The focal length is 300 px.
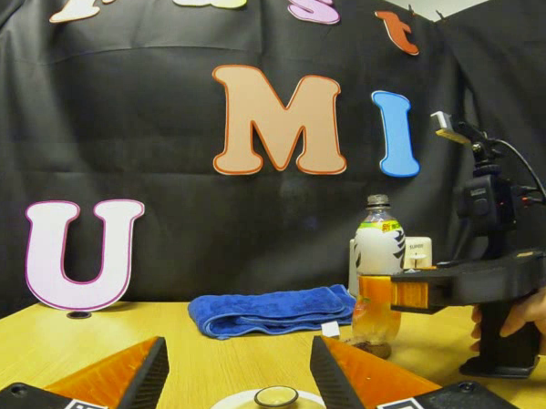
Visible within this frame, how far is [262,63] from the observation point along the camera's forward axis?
0.732m

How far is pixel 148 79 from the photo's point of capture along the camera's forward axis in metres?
0.642

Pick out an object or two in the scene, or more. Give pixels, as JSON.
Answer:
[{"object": "teacup lid", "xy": [275, 407]}]

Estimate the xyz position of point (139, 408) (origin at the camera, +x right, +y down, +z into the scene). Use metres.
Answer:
(-0.049, 0.091, 0.078)

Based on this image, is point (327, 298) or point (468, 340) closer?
point (468, 340)

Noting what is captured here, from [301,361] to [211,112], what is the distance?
0.633m

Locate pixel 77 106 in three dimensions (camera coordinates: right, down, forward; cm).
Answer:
(-49.3, -29.8, 58.8)

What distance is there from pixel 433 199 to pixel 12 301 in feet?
3.950

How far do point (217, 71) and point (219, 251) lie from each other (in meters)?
0.528

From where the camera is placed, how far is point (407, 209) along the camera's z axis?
2.657ft

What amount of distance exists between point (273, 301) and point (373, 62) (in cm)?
89.3

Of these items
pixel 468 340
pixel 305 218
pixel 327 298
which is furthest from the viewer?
pixel 305 218

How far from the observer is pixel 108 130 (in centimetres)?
61.2

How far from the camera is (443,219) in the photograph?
0.829 metres

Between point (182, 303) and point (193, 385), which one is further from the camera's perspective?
point (182, 303)

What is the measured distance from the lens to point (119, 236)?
1.963 feet

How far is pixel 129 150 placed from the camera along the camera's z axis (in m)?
0.625

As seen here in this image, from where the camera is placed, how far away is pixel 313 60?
778 mm
